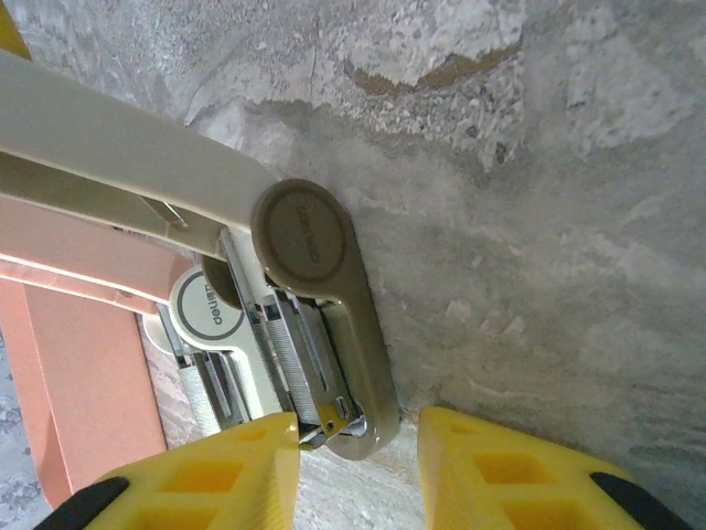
(1) camera to pixel (275,241) longer than camera to pixel (104,36)? Yes or no?
Solution: no
(2) camera to the stapler at (353,331) longer than camera to pixel (316,502)? Yes or no?
Solution: no
(3) camera to pixel (624,46) longer than camera to pixel (457,137)? Yes or no?
Solution: no
(4) What is the depth value of pixel (71,171)?
Solution: 6.6 cm
(5) Find the depth of pixel (634,145).
Solution: 6.0 cm
(6) In three-dimensional space, how far apart are pixel (316,502) and the stapler at (353,331)?
Solution: 7.1 cm
